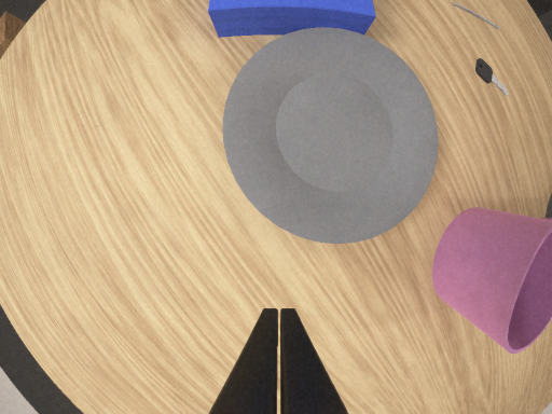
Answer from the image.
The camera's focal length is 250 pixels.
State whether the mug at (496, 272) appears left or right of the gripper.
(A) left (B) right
B

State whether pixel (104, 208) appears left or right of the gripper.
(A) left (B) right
A

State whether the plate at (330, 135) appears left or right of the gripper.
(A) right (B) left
A

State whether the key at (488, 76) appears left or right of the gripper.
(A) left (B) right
B

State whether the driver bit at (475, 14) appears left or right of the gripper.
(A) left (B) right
B

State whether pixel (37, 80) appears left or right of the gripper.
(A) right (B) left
B

